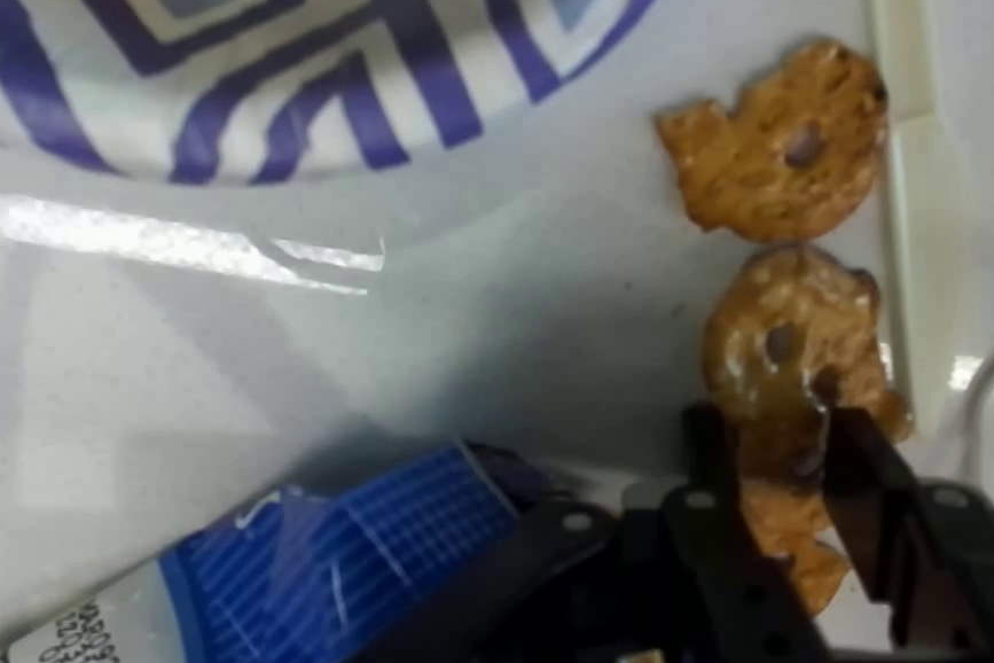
**Question:** Wider than 0.019 m? I mean the cookie at (780, 161).
**Answer:** Yes.

